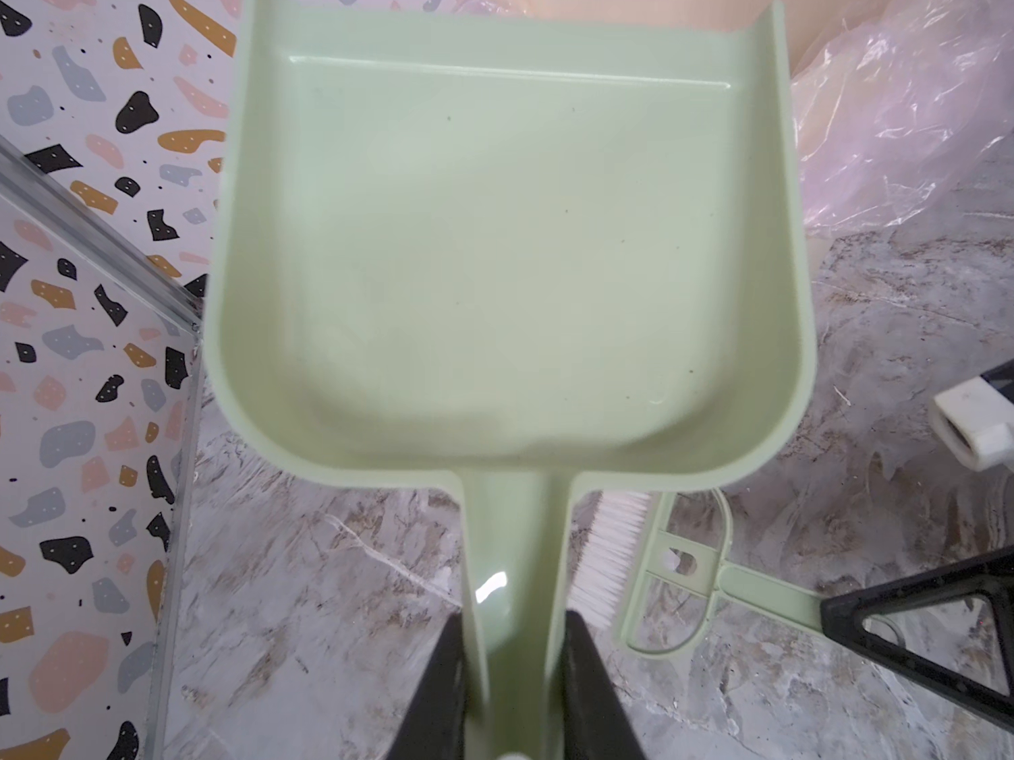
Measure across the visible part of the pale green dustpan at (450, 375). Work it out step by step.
True size ≈ 11.4 cm
Endpoints: (205, 360), (809, 398)
Size in the image = √((809 - 205)² + (398 - 360)²) = 605 px
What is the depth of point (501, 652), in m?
0.08
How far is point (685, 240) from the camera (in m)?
0.12
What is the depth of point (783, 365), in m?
0.09
